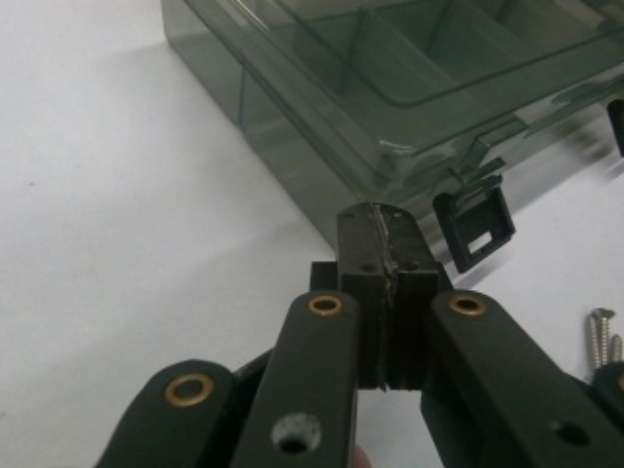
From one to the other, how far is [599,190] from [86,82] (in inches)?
8.57

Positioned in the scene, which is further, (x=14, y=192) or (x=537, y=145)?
(x=537, y=145)

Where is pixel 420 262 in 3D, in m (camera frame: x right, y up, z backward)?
(0.021, -0.005, -0.081)

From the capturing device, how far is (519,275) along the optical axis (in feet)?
0.48

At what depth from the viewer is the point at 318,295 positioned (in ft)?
0.25

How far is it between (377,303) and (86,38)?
168mm

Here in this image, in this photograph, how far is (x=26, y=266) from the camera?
0.384ft

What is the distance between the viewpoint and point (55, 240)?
12.3 cm

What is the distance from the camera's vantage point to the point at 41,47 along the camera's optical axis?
0.541 ft

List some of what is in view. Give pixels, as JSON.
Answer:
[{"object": "closed smoky-clear compartment box", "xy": [402, 78]}]

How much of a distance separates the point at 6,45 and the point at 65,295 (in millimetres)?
111

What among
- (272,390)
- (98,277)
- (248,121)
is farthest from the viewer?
(248,121)

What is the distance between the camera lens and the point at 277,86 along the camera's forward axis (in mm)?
119

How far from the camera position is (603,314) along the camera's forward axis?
14.1 cm

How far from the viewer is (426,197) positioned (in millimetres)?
123

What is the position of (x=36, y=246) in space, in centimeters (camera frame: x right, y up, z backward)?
(-7.7, -0.4, -12.1)

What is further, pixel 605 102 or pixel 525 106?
pixel 605 102

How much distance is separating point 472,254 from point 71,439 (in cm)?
11.8
